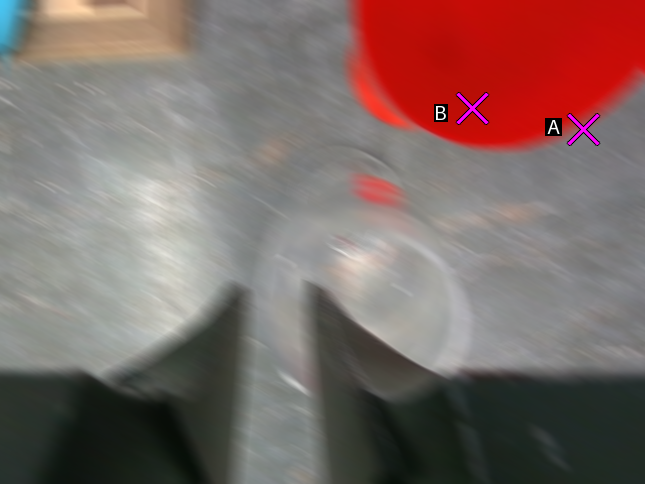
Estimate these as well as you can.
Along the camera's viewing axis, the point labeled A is 287 millimetres out.
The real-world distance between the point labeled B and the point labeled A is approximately 201 millimetres.
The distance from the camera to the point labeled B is 128 millimetres.
